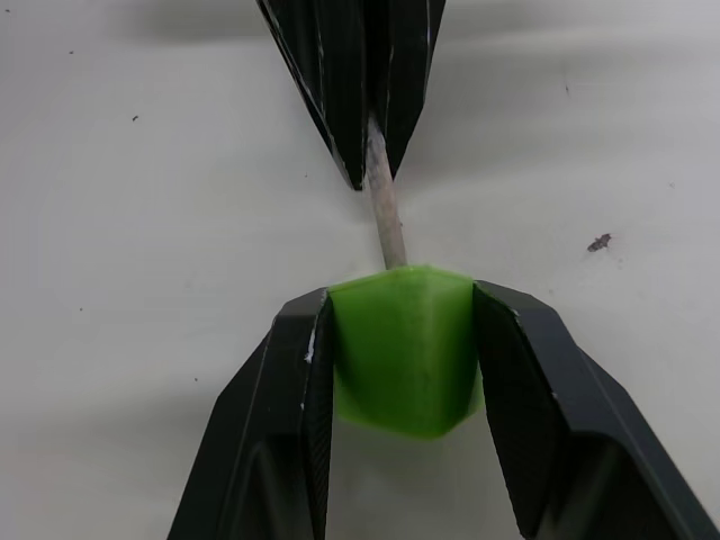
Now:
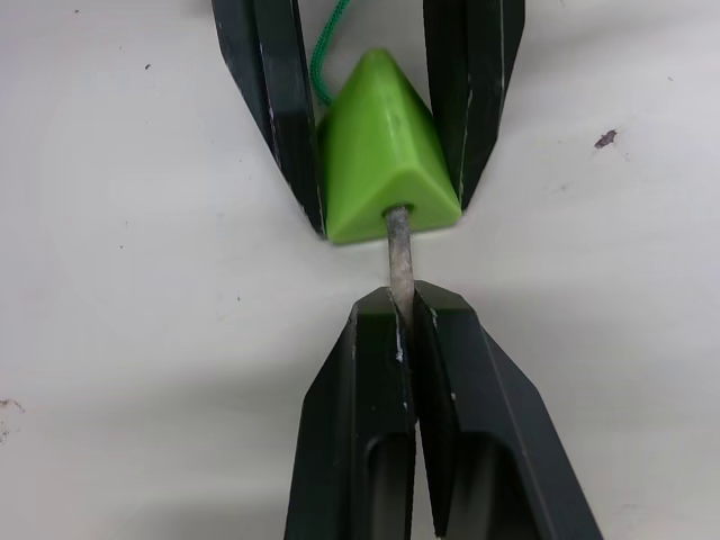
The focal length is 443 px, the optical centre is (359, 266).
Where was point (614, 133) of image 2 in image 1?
[609, 237]
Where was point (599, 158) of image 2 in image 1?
[591, 260]
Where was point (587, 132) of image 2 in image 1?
[580, 233]
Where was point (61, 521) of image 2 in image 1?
out of view
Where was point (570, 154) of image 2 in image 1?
[560, 255]
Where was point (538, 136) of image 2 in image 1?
[528, 231]
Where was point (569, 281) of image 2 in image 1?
hidden
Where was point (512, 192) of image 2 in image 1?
hidden
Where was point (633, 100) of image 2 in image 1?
[632, 205]
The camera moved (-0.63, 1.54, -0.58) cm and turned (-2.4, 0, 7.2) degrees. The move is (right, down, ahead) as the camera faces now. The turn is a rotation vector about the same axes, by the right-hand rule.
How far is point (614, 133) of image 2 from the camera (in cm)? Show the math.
Same point in image 1: (609, 237)
Lens distortion: small
Without the rotation = (609, 237) rotated by (2.4, 0, -7.2) degrees = (603, 187)
Shift in y = 187 − 133 = 54 px
Pixels from centre = 187 − 266 = -79 px
Depth = (focal length × move down − pixels from centre × move ahead) ÷ shift = (443 × 1.54 − (-79) × (-0.58)) ÷ 54 = (682.22 − 45.82) ÷ 54 = 636.4 ÷ 54 = 11.8 cm
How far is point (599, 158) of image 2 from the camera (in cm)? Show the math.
Same point in image 1: (591, 260)
Lens distortion: small
Without the rotation = (591, 260) rotated by (2.4, 0, -7.2) degrees = (588, 212)
Shift in y = 212 − 158 = 54 px
Pixels from centre = 212 − 266 = -54 px
Depth = (focal length × move down − pixels from centre × move ahead) ÷ shift = (443 × 1.54 − (-54) × (-0.58)) ÷ 54 = (682.22 − 31.32) ÷ 54 = 650.9 ÷ 54 = 12.1 cm
